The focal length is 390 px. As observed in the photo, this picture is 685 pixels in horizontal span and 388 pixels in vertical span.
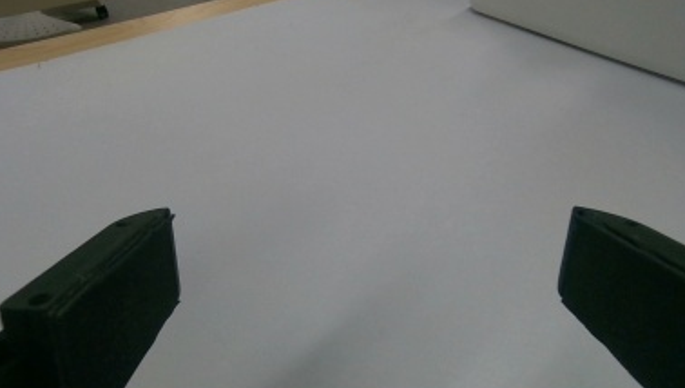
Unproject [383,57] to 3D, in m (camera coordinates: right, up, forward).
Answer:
(0.034, 0.116, 0.336)

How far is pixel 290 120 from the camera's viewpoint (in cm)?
26.0

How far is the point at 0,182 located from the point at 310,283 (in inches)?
7.05

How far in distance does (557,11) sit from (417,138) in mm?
223

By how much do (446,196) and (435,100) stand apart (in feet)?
0.33

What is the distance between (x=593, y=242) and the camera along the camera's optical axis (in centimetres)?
8.3

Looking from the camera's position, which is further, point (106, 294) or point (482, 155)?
point (482, 155)

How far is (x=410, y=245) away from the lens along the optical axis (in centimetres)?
19.1

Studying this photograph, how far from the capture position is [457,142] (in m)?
0.26

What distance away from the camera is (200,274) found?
0.559 ft

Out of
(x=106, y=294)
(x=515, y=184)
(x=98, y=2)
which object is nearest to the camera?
(x=106, y=294)

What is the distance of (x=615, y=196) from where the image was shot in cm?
22.8

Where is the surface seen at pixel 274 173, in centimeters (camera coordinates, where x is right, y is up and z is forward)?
(-3.9, 1.2, 22.2)

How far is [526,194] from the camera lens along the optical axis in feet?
0.73

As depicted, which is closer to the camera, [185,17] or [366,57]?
[366,57]

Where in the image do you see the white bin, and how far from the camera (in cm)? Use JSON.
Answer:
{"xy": [604, 22], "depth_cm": 34.2}

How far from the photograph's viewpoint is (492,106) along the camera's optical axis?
28.9 centimetres

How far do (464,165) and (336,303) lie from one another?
4.82 inches
